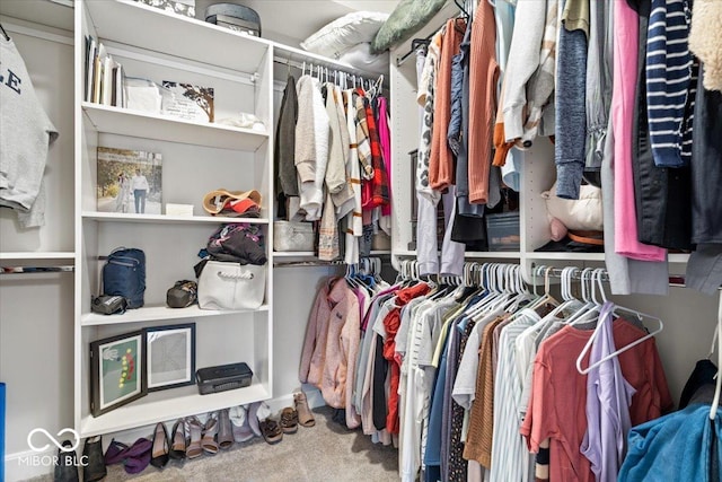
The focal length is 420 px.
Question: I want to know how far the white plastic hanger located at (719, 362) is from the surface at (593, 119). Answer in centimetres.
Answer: 67.3

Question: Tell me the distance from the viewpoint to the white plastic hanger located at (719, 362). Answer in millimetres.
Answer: 1025

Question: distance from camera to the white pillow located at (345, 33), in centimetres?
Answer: 209.8

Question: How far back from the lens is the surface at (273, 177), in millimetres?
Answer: 2025

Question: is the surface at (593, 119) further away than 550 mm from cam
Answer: yes

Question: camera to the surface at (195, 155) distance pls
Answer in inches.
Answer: 85.8

